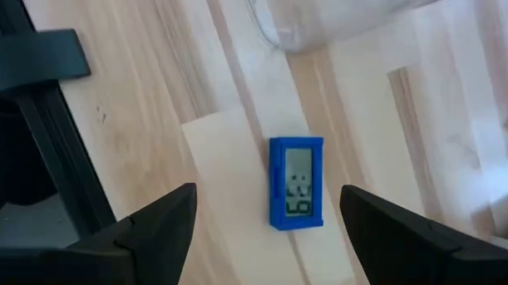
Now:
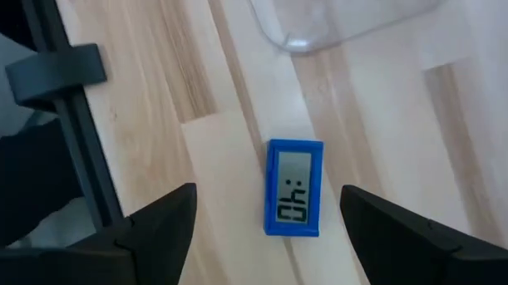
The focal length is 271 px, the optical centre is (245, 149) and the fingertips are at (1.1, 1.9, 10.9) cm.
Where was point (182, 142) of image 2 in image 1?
[184, 144]
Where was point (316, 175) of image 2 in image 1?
[317, 170]
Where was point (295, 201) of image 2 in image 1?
[301, 195]
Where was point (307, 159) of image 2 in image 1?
[308, 154]
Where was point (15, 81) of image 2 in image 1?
out of view
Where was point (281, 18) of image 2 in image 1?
[276, 17]
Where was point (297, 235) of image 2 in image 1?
[303, 227]
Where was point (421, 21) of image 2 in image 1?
[385, 29]
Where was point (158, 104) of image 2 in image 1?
[155, 103]
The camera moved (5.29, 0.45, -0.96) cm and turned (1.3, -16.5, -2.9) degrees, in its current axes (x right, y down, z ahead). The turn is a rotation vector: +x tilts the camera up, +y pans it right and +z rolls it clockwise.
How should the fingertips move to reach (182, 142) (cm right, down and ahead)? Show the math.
Match in image 1: (184, 144)
Lens distortion: small
Without the rotation = (184, 144) rotated by (-1.3, 16.5, 2.9) degrees = (263, 149)
Parallax in x = 263 - 182 = 81 px
Pixels from centre = 263 - 245 = 18 px
Depth = (focal length * move right - pixels from centre * move ahead) / parallax = (271 * 5.29 - 18 * (-0.96)) / 81 = (1433.59 - (-17.28)) / 81 = 1450.87 / 81 = 17.9 cm
Right of the camera = (x - centre x) * depth / focal length = (182 - 245) * 17.9 / 271 = -4.2 cm
Down from the camera = (y - centre y) * depth / focal length = (142 - 149) * 17.9 / 271 = -0.5 cm
Offset = (right, down, depth) - fingertips = (-4.2, -0.5, 17.9) - (1.1, 1.9, 10.9) = (-5.3, -2.4, 7.0) cm
Between the fingers? no
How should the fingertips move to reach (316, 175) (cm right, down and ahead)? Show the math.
Match in image 1: (317, 170)
Lens distortion: small
Without the rotation = (317, 170) rotated by (-1.3, 16.5, 2.9) degrees = (409, 186)
Parallax in x = 409 - 316 = 93 px
Pixels from centre = 409 - 245 = 164 px
Depth = (focal length * move right - pixels from centre * move ahead) / parallax = (271 * 5.29 - 164 * (-0.96)) / 93 = (1433.59 - (-157.44)) / 93 = 1591.03 / 93 = 17.1 cm
Right of the camera = (x - centre x) * depth / focal length = (316 - 245) * 17.1 / 271 = 4.5 cm
Down from the camera = (y - centre y) * depth / focal length = (175 - 149) * 17.1 / 271 = 1.6 cm
Offset = (right, down, depth) - fingertips = (4.5, 1.6, 17.1) - (1.1, 1.9, 10.9) = (3.4, -0.3, 6.2) cm
Between the fingers? no
